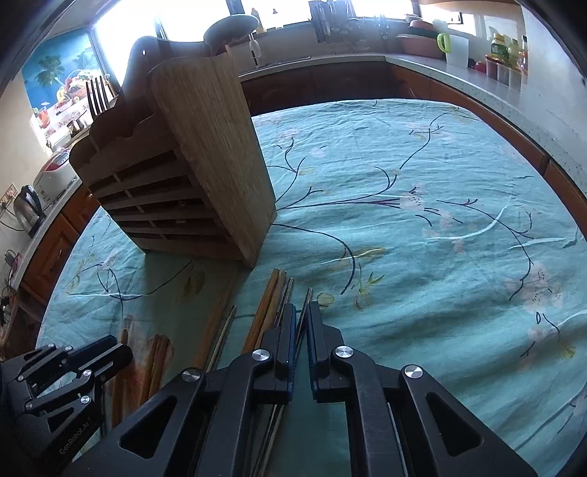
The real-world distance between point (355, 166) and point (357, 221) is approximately 3 inches.
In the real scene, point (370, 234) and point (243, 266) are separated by 4 inches, point to point.
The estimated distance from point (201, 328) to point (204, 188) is 4 inches.
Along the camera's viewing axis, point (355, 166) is 8 inches out.
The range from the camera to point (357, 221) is 6 inches.
